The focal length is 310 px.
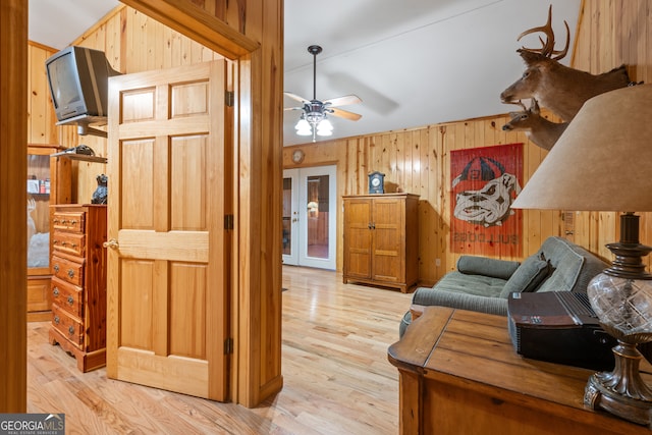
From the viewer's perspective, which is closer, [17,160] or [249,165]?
[17,160]

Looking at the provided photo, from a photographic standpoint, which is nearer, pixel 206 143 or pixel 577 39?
pixel 206 143

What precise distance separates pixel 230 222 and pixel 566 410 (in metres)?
1.64

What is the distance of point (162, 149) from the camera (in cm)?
195

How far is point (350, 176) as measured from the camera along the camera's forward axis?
18.5 feet

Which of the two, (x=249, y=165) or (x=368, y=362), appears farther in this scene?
(x=368, y=362)

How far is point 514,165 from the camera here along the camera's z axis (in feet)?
13.8

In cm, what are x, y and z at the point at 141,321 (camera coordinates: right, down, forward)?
(-119, 67, 199)

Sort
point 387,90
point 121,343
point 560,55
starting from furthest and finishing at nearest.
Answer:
1. point 387,90
2. point 121,343
3. point 560,55

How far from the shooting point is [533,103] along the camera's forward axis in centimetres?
199

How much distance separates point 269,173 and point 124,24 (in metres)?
2.15

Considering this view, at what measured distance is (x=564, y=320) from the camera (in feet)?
2.87

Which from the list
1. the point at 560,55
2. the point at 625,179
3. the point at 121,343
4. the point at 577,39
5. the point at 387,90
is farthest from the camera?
the point at 387,90

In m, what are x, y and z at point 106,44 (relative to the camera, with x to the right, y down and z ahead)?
(-2.14, -1.69, 3.02)

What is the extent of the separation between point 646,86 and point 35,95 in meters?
4.83

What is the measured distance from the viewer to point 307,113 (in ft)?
10.3

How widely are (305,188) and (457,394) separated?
5.65 m

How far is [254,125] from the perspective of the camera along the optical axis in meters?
1.77

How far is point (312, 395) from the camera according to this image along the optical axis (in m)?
1.92

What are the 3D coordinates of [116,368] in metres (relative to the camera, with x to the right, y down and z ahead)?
(-1.38, 0.99, 2.04)

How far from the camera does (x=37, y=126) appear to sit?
11.2 feet

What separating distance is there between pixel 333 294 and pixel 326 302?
0.37 metres

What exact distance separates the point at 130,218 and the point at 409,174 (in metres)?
4.10
